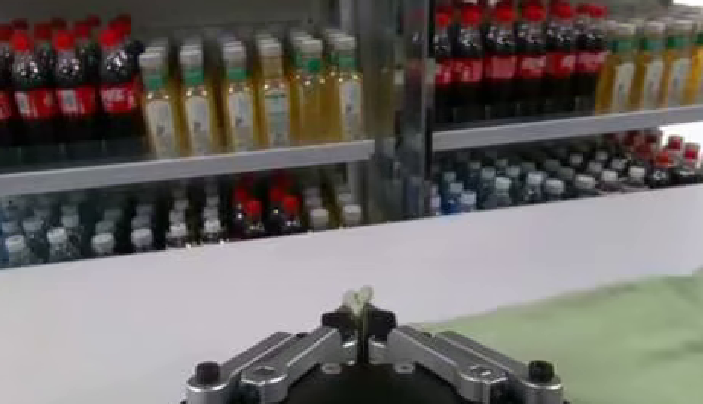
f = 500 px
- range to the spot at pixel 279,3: 1198 mm.
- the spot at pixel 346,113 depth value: 997 mm.
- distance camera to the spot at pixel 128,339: 337 mm.
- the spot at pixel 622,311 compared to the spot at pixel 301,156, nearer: The spot at pixel 622,311.
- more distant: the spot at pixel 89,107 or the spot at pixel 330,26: The spot at pixel 330,26.
